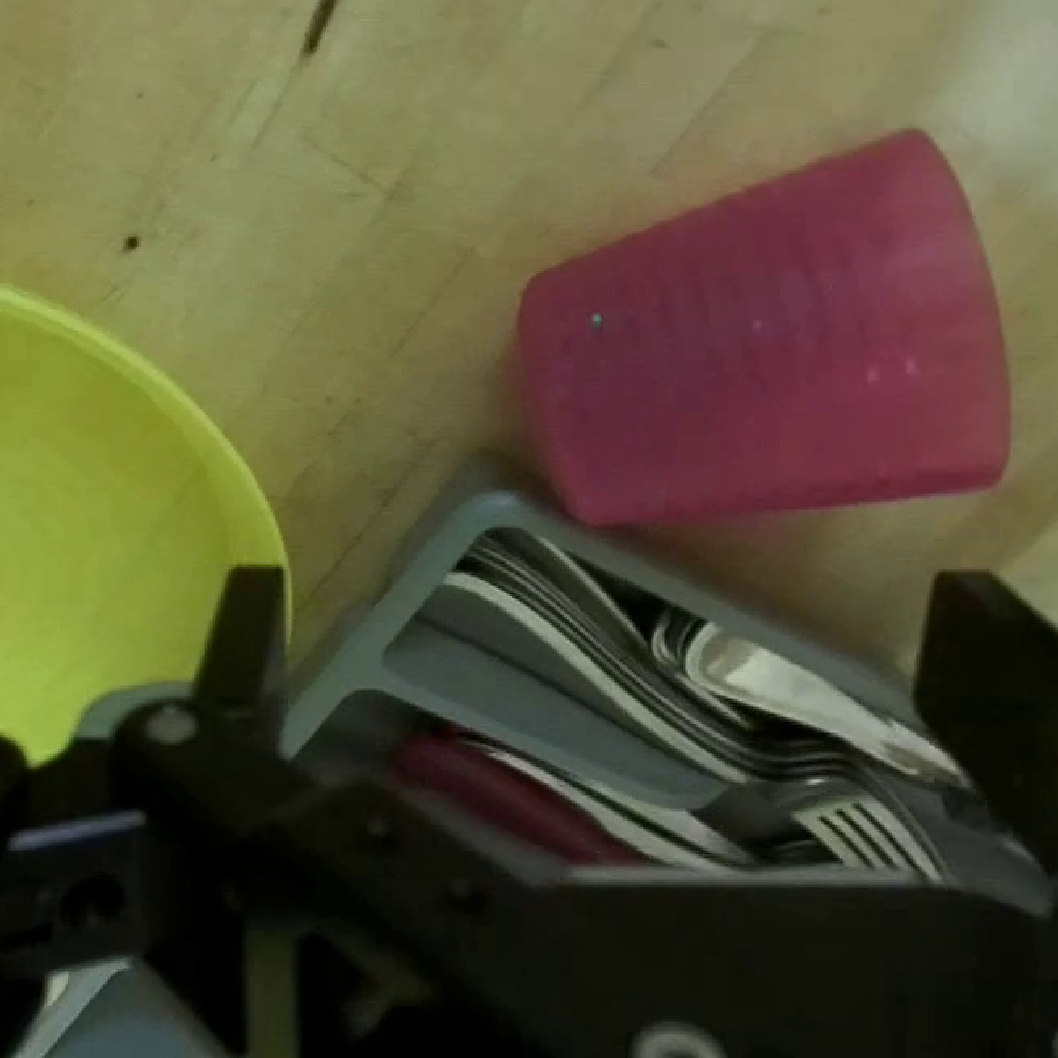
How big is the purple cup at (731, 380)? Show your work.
True size: about 8.6 cm
Edges: (536, 446), (996, 293)
Size in pixels = sqrt((996 - 536)^2 + (446 - 293)^2) = 485 px
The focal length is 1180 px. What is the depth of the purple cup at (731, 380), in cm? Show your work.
Distance from the camera = focal length * true size / size in pixels = 1180 * 8.6 / 485 = 20.9 cm
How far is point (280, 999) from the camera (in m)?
0.098
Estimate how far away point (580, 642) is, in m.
0.308
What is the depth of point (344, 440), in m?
0.298
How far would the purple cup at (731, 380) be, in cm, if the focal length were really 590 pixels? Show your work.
Distance from the camera = focal length * true size / size in pixels = 590 * 8.6 / 485 = 10.5 cm
